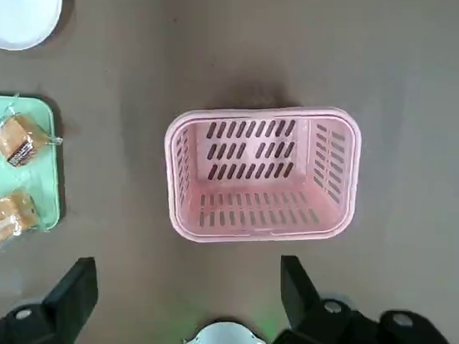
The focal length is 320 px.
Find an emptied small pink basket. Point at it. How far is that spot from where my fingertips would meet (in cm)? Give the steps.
Where the fingertips would meet: pixel (191, 258), depth ~ 15.6 cm
Emptied small pink basket: pixel (254, 174), depth ~ 61.9 cm
Forward = object depth - fingertip depth = 61.9 - 15.6 = 46.3 cm
Right of the fingertips ~ 9.7 cm
Down from the fingertips ~ -0.1 cm
Distance = sqrt(forward**2 + right**2 + down**2) = sqrt(46.3**2 + 9.7**2 + (-0.1)**2) = 47.3 cm
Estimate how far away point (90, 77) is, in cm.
57.8
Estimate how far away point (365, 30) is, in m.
0.546
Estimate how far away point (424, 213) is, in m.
0.631
